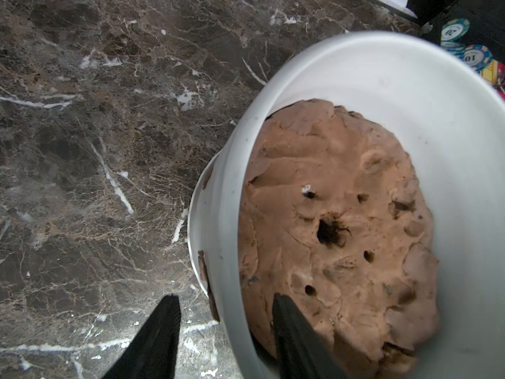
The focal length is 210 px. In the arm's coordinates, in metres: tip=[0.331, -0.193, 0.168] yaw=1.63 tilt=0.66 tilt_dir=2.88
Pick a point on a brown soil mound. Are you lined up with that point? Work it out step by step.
Brown soil mound: at (337, 213)
Going straight down, the gripper lands at: (225, 303)
Offset right in the picture ≈ 0.090 m
Offset up in the picture ≈ 0.038 m
Picture right, in the arm's axes = (cos(yaw), sin(yaw)) = (cos(1.63), sin(1.63)) = (-0.059, 0.998)
Picture up, in the arm's axes = (-sin(yaw), cos(yaw)) = (-0.998, -0.059)
Move = offset right × picture right + offset up × picture up = 0.090 × (-0.059, 0.998) + 0.038 × (-0.998, -0.059) = (-0.043, 0.088) m
New position = tip + move = (0.331, -0.193) + (-0.043, 0.088) = (0.288, -0.105) m
Length of the move = √((-0.043)² + 0.088²) = 0.098 m
Lined up (within 0.02 m)? 0.098 ≥ 0.02, so no
